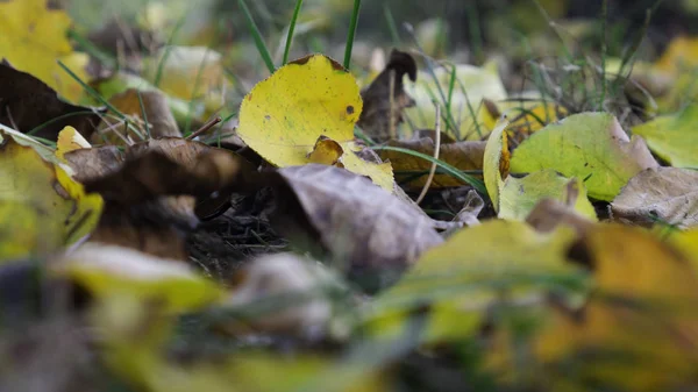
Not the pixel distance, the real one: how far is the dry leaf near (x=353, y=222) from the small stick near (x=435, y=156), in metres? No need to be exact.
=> 0.11
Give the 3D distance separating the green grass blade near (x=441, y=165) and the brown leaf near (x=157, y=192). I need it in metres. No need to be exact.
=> 0.13
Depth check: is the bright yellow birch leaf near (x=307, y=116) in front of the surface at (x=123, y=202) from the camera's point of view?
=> No.
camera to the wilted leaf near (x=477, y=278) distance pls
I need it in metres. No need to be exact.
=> 0.29
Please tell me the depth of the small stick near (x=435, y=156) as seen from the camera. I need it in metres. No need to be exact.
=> 0.43
